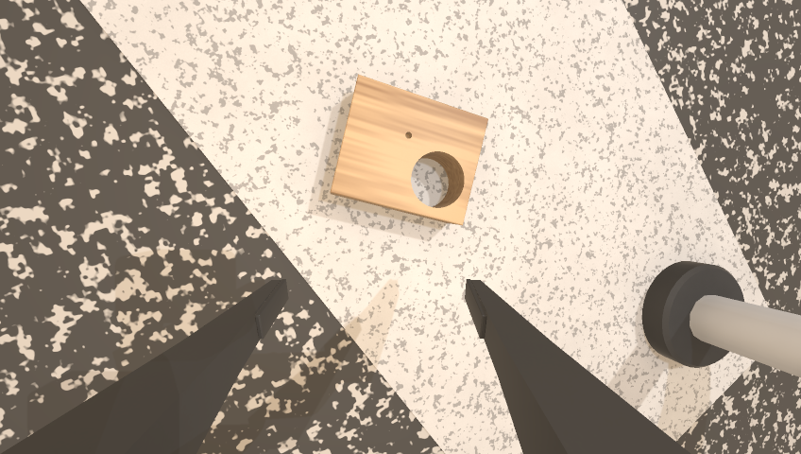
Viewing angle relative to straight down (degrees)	13°
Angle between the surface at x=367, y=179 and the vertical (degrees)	90°
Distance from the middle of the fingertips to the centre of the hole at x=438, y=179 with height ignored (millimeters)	71 mm
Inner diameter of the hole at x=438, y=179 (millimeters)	35 mm
